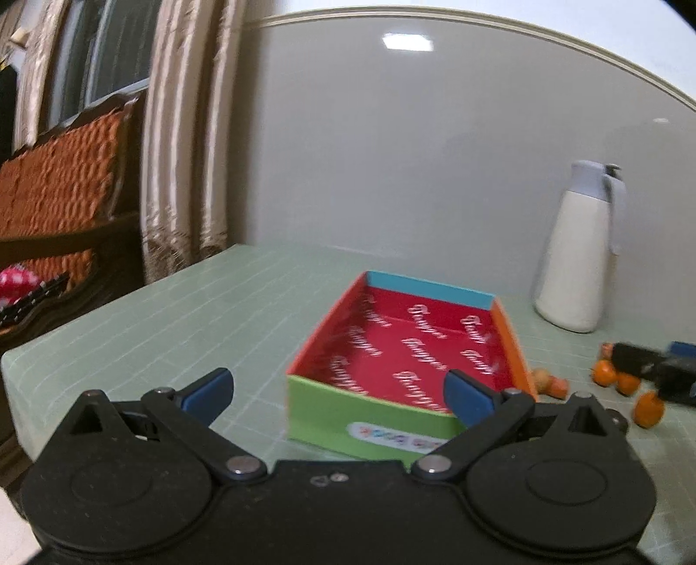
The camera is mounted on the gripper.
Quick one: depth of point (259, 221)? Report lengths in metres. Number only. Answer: 0.703
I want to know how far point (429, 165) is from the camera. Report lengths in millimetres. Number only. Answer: 554
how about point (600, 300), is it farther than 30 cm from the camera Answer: Yes.
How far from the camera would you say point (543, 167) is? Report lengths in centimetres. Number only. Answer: 48.3
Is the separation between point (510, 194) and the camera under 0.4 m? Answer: No.
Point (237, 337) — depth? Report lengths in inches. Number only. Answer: 13.1
